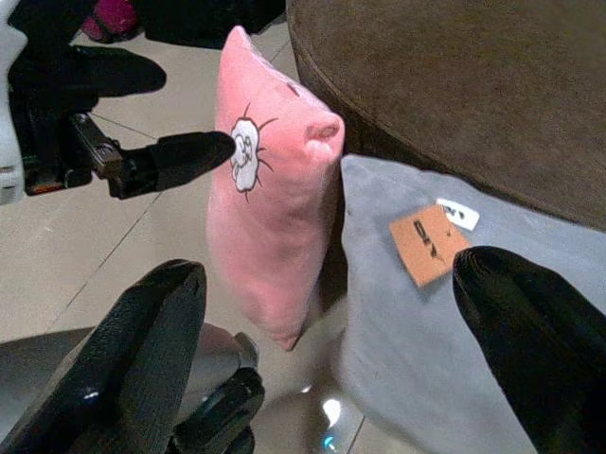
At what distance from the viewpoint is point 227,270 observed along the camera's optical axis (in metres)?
0.519

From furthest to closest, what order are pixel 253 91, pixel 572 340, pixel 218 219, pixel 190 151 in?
pixel 218 219, pixel 253 91, pixel 190 151, pixel 572 340

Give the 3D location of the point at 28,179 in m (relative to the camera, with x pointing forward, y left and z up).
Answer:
(0.171, 0.123, 0.020)

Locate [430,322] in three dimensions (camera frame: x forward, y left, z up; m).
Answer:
(0.254, -0.086, -0.066)

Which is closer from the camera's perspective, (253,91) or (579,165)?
(579,165)

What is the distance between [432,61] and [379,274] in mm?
191

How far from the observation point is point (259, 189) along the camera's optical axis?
413 mm

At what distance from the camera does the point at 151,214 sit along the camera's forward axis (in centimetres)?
80.4

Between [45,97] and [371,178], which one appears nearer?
[45,97]

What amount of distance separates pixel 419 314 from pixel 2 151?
24.2 centimetres

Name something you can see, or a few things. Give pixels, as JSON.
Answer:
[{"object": "grey pillow", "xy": [454, 322]}]

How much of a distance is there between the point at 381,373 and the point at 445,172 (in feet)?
0.560

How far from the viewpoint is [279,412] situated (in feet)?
1.875

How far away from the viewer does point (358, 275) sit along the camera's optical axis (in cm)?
27.8

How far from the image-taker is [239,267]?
499mm

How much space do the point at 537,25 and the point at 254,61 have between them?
0.285 m

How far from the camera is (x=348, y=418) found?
557 millimetres

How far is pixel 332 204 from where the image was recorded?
0.440 m
